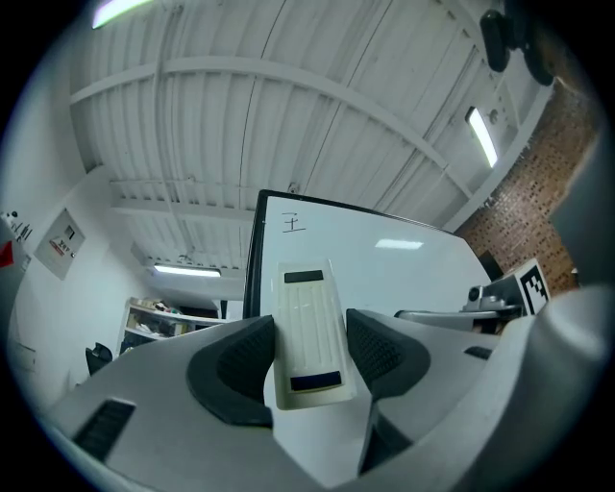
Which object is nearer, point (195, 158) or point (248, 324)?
point (248, 324)

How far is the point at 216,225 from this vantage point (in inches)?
70.35

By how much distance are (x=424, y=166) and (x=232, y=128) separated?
7.431 ft

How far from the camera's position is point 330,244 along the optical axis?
21.0 cm

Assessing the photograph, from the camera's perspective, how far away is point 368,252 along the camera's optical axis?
0.739 ft

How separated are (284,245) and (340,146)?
1.463m

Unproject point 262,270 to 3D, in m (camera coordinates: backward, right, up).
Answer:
(-0.191, -0.062, -0.034)

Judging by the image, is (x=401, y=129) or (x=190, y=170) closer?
(x=401, y=129)

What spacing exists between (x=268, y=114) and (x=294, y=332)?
1473 millimetres

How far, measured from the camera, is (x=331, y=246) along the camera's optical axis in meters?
0.209

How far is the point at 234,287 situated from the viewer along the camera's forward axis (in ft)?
9.462

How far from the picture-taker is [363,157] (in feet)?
4.477

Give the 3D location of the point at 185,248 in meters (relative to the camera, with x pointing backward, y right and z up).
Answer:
(-1.868, -1.907, -0.044)

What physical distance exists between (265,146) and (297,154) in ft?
1.017

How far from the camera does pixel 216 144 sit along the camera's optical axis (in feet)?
3.401

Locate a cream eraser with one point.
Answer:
[309, 332]

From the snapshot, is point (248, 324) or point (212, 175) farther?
point (212, 175)

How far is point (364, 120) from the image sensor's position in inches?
41.67
